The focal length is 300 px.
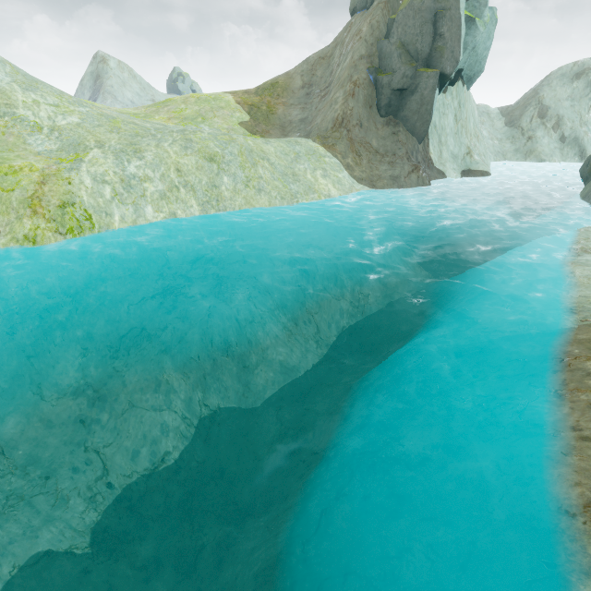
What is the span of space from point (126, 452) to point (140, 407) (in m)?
1.59

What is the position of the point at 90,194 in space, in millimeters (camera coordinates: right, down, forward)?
(-9707, -4799, 14023)

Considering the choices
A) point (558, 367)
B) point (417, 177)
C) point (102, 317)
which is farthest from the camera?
point (417, 177)

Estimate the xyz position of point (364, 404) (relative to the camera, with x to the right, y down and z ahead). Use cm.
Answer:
(209, 329, 897)

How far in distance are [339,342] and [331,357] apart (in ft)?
5.72

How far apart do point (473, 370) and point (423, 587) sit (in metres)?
4.83

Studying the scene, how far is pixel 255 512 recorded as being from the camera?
1062 cm

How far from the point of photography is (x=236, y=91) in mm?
31703

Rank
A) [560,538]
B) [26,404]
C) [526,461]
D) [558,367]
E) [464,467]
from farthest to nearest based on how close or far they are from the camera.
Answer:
[26,404] → [558,367] → [464,467] → [526,461] → [560,538]

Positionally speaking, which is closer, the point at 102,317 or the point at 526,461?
the point at 526,461

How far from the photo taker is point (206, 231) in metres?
16.3

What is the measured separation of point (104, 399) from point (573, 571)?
43.3ft

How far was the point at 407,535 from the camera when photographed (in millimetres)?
5230

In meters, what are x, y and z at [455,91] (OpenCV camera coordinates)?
(15.65, -19.89, 28.86)

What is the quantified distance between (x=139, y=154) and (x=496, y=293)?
1835 cm

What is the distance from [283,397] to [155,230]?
34.7 ft

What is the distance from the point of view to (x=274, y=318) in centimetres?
1459

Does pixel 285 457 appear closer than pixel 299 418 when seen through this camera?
Yes

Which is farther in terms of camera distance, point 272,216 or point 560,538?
point 272,216

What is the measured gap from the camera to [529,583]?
3.83 m

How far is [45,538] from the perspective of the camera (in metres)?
8.59

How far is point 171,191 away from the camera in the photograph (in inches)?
637

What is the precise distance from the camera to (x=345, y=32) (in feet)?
97.6
